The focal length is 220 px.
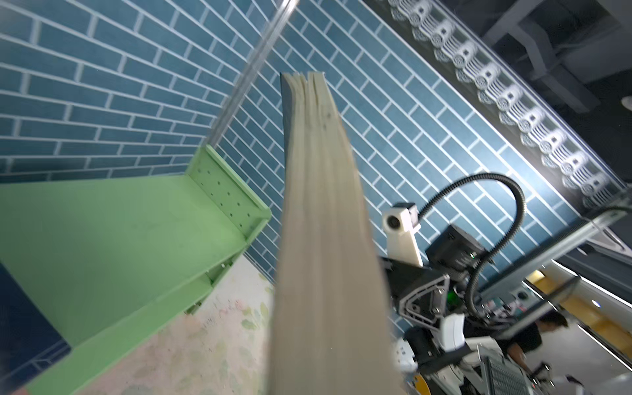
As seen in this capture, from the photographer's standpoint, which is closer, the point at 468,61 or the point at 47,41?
the point at 47,41

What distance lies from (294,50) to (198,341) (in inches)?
32.43

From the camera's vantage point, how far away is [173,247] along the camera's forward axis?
1.110ft

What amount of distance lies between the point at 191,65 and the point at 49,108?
299 millimetres

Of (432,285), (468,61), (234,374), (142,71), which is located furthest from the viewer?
(468,61)

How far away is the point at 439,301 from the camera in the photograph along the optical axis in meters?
0.26

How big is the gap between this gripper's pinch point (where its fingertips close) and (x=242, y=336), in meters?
0.63

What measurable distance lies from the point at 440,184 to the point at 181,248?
2.324 ft

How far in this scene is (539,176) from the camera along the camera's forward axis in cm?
61.3

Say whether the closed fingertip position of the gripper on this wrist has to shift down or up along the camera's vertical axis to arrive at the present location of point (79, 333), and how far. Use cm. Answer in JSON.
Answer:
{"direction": "down", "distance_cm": 5.1}

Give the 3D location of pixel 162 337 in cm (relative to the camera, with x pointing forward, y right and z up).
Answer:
(49.8, -32.6, -25.4)

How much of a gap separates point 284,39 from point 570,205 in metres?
0.94

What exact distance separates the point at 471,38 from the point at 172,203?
0.80m

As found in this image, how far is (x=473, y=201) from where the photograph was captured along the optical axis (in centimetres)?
67.3

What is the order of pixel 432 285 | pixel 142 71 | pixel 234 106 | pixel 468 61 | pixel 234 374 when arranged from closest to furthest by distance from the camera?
pixel 432 285 < pixel 142 71 < pixel 234 374 < pixel 468 61 < pixel 234 106

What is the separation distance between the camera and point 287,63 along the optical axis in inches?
28.24

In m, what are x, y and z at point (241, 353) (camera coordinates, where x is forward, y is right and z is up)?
(0.598, -0.176, -0.343)

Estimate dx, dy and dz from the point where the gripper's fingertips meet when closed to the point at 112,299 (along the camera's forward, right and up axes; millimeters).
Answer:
(149, -213, -34)

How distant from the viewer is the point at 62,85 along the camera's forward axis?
15.69 inches

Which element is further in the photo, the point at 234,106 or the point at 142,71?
the point at 234,106

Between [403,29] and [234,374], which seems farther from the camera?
[403,29]

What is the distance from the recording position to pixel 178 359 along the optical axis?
49.1 centimetres

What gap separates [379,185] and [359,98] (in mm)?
262

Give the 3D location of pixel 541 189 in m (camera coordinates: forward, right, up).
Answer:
(0.620, 0.655, 0.072)

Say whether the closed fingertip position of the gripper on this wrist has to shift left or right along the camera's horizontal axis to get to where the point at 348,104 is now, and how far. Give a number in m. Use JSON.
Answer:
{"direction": "right", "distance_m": 0.129}

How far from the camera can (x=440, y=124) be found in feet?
2.11

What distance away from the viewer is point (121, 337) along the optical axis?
0.35 meters
